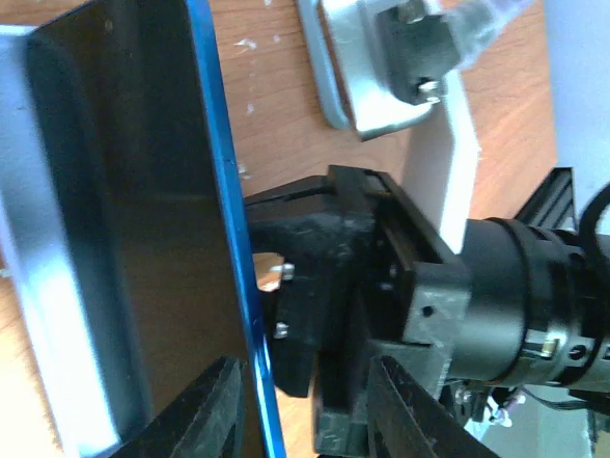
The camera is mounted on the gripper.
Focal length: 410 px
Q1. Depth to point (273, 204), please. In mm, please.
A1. 130

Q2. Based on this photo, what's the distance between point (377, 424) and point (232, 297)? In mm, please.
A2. 48

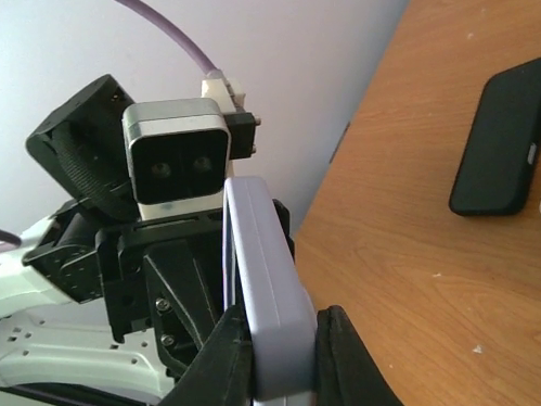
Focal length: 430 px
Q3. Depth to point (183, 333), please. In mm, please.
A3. 206

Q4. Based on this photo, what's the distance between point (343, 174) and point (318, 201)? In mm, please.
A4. 65

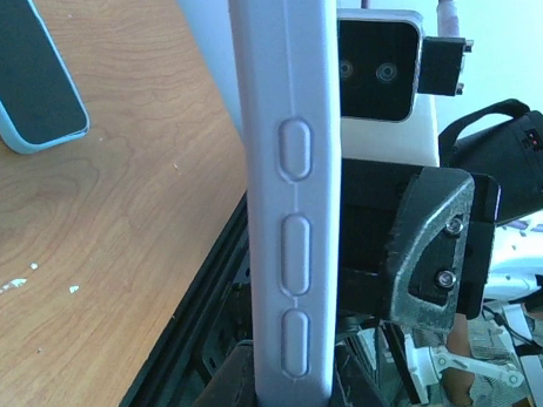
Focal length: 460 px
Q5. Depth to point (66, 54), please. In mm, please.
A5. 366

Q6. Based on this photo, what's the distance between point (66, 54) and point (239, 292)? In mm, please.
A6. 267

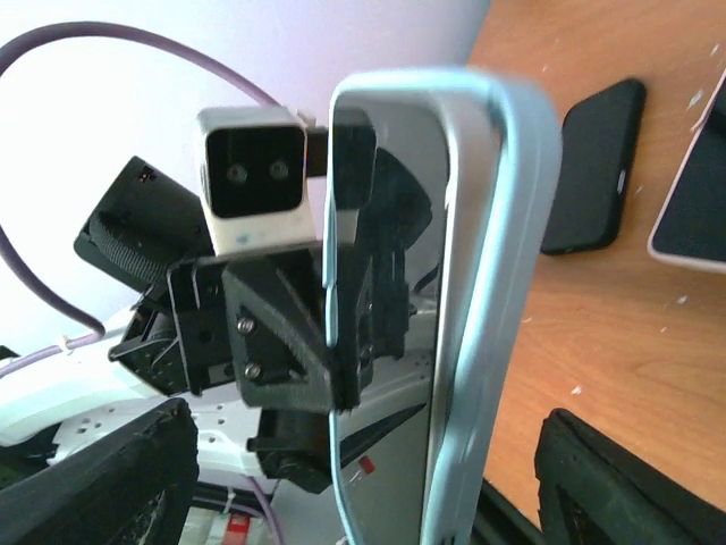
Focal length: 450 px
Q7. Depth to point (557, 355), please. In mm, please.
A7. 340

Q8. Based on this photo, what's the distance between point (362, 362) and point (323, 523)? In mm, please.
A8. 524

